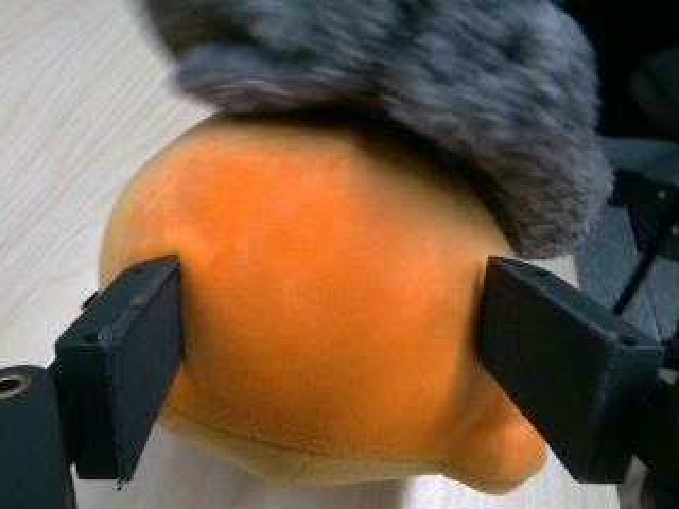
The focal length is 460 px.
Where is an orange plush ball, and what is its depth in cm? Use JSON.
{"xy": [332, 240], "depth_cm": 8.6}
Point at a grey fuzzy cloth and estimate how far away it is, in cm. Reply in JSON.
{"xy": [474, 68], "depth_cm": 9.2}
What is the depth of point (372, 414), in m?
0.10
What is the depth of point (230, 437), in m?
0.09
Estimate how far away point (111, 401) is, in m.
0.07
